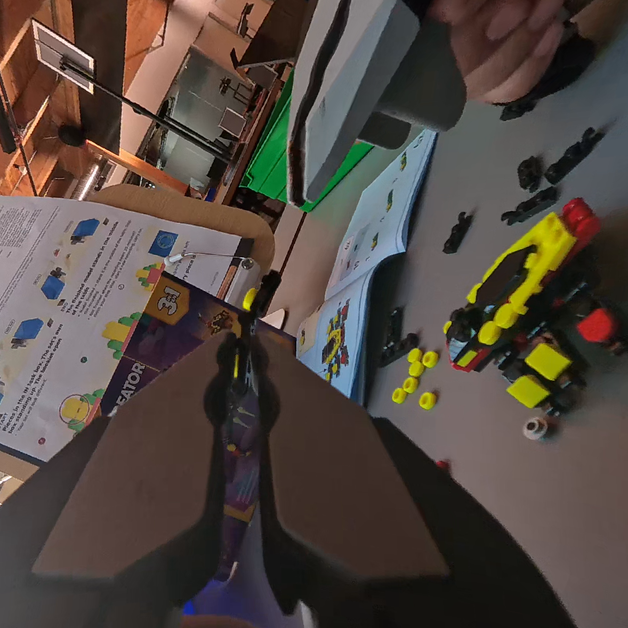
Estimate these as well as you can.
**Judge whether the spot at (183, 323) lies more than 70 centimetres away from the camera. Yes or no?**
No.

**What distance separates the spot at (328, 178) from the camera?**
17.9 centimetres.

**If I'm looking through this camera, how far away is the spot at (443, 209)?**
29.5 centimetres.

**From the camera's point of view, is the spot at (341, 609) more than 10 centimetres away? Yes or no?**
No.

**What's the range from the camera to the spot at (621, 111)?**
20.7 centimetres.

